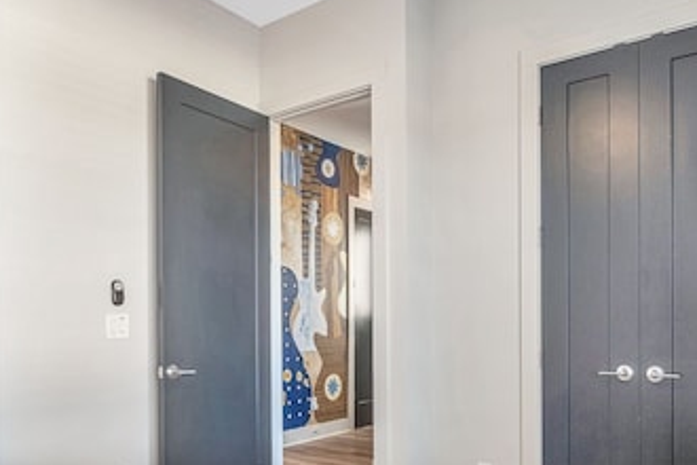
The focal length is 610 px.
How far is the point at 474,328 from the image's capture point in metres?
3.14

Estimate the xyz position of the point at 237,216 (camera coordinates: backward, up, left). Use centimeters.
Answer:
(-352, 7, 63)

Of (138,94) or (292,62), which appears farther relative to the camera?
(292,62)

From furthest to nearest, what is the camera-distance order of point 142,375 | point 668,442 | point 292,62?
1. point 292,62
2. point 142,375
3. point 668,442

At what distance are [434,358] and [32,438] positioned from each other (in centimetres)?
196

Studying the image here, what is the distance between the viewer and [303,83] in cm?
369

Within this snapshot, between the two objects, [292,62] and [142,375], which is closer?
[142,375]

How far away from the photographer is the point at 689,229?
2602mm

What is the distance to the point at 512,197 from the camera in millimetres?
3104

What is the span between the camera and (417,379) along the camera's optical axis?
3125 millimetres

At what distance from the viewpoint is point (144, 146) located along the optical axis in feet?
10.5

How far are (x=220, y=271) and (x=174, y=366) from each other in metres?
0.60

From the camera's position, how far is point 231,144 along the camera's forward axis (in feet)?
11.6

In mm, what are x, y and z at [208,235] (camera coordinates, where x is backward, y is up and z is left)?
(-3335, -33, 755)

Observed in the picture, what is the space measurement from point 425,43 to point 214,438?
240cm

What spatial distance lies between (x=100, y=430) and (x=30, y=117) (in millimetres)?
1425

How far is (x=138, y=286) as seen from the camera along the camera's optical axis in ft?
10.1

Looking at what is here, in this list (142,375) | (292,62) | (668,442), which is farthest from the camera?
(292,62)

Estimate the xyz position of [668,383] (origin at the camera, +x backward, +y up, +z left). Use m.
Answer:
(-2.56, -0.65, -1.37)

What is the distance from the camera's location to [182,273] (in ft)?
10.4

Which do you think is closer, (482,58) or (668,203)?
(668,203)

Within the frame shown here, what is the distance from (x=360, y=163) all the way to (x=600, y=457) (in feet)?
14.3

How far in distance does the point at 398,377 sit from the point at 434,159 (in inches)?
46.7
